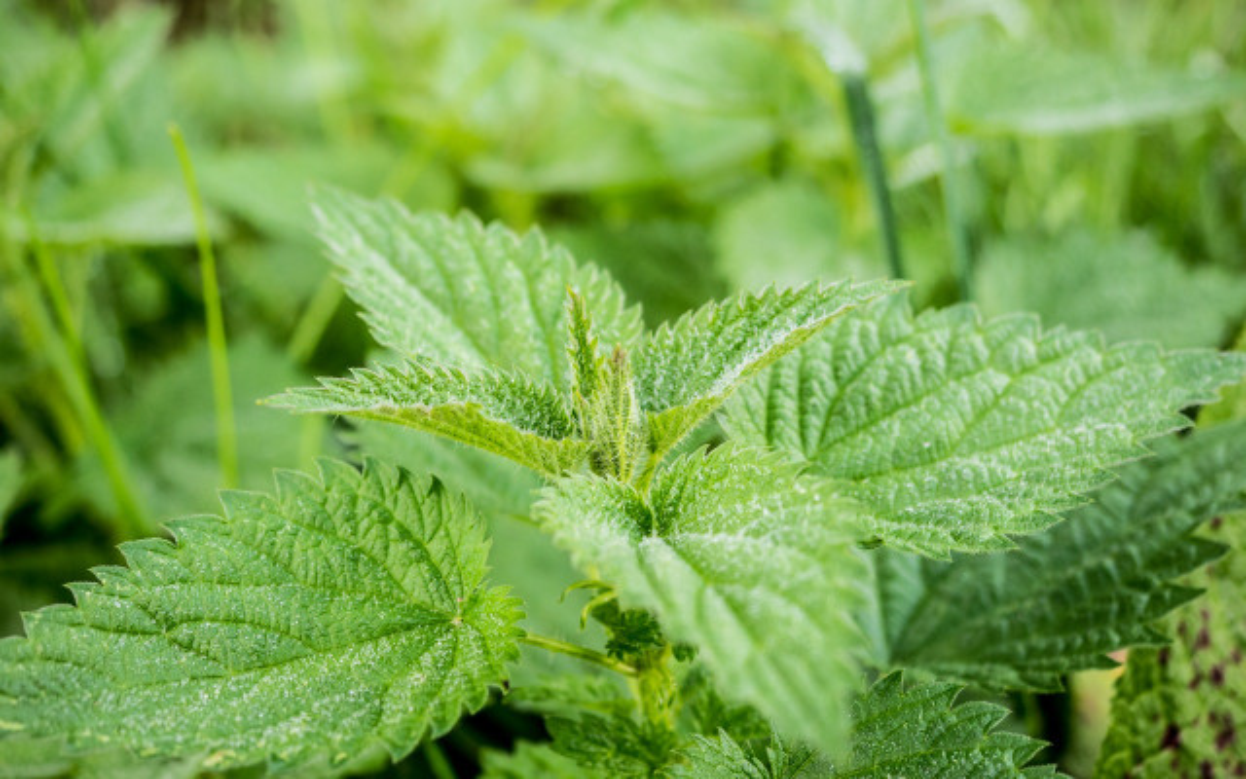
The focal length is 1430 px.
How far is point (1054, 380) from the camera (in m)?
0.214
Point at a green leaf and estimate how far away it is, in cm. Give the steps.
Position in the image: (734, 575)
Edge pixels: (579, 478), (855, 672)
Size in the image = √((855 - 579)² + (672 - 478)²) = 337 px
True size ≈ 4.2 cm
Depth = focal length × true size / size in the image = 1430 × 4.2 / 337 = 17.8 cm
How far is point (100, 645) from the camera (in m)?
0.188
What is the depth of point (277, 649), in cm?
19.2
